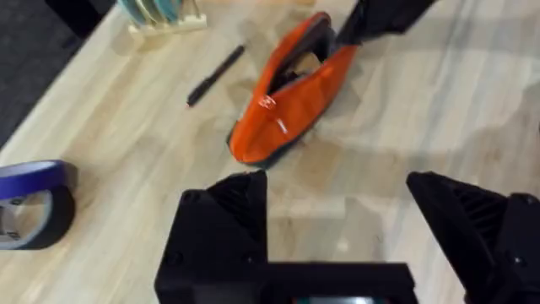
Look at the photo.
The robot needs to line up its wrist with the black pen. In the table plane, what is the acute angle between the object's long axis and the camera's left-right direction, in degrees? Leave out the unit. 51
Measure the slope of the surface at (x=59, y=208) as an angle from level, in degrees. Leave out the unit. 89
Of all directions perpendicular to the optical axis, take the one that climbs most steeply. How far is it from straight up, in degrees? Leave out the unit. 72
